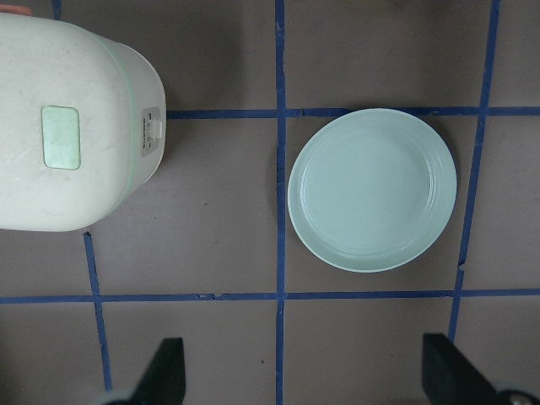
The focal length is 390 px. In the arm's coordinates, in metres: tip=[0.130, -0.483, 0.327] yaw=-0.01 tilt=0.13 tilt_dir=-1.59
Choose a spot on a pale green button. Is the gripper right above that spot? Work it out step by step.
Pale green button: at (59, 120)
Where the gripper would land: (282, 191)
Gap right in the image ≈ -0.163 m
Gap up in the image ≈ 0.091 m
Image right, in the arm's axes = (cos(yaw), sin(yaw)) = (cos(-0.01), sin(-0.01)) = (1.000, -0.010)
Image up, in the arm's axes = (-sin(yaw), cos(yaw)) = (0.010, 1.000)
Move = gap right × image right + gap up × image up = -0.163 × (1.000, -0.010) + 0.091 × (0.010, 1.000) = (-0.162, 0.093) m
Goal = tip + move = (0.130, -0.483) + (-0.162, 0.093) = (-0.032, -0.390) m
Length of the move = √((-0.162)² + 0.093²) = 0.187 m
Lined up (within 0.02 m)? 0.187 ≥ 0.02, so no
